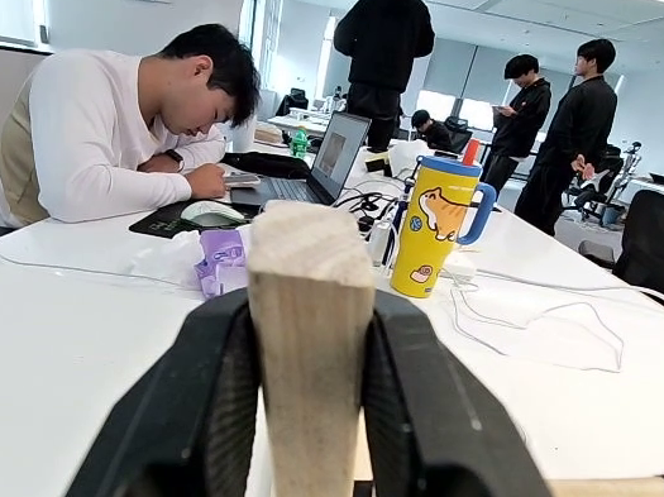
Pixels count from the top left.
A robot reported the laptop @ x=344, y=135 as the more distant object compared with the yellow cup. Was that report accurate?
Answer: yes
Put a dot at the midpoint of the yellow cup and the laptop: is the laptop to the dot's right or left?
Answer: left
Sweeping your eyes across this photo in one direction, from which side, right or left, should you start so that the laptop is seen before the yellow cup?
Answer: left
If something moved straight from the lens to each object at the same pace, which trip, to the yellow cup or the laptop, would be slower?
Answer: the laptop
